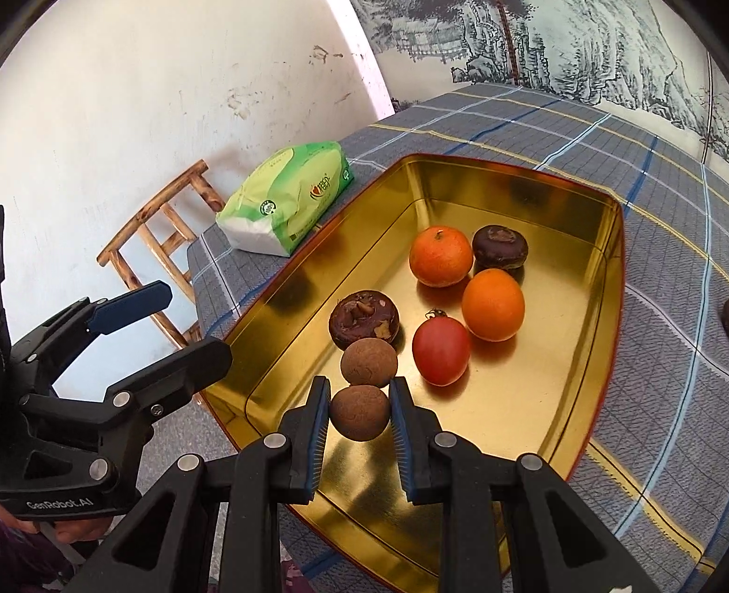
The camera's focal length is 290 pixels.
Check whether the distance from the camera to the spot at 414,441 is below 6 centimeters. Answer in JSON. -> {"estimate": false}
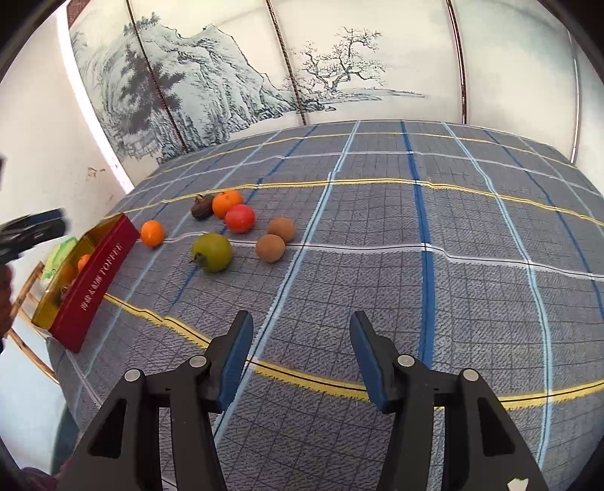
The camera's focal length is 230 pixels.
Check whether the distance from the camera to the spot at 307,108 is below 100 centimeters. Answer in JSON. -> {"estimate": true}
